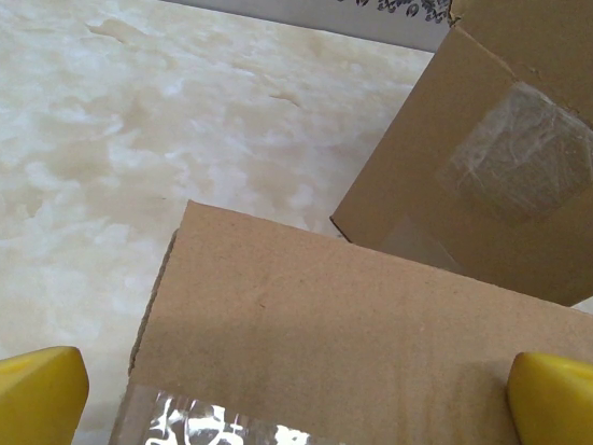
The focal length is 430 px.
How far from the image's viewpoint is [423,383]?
0.09 m

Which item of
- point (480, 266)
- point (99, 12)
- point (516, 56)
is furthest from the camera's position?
point (99, 12)

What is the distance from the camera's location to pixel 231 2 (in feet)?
1.31

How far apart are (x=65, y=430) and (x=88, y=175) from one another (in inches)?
7.77

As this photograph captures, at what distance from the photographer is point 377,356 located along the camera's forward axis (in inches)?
3.37

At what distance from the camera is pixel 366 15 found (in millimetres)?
446

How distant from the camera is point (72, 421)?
91 millimetres

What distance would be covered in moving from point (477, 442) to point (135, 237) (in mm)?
208

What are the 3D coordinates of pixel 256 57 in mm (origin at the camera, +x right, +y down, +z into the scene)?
(-34, -140, 356)

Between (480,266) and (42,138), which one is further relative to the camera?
(42,138)

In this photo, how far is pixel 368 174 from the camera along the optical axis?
27.0 centimetres

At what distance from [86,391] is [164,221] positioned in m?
0.17

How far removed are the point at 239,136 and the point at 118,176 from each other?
8.9cm

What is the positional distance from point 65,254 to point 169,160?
0.288ft

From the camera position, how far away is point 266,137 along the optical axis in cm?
31.3

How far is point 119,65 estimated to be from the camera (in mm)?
306

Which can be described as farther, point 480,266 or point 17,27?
point 17,27

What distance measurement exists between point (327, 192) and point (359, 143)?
0.06 m

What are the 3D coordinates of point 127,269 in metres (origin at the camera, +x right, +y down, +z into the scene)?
(-0.093, 0.026, 0.233)

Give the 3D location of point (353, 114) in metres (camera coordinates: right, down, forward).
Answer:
(0.048, -0.091, 0.356)

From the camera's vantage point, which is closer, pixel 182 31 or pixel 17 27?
pixel 17 27

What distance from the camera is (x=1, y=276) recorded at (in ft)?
0.69

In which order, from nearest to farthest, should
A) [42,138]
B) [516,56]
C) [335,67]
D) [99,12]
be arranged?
1. [516,56]
2. [42,138]
3. [99,12]
4. [335,67]
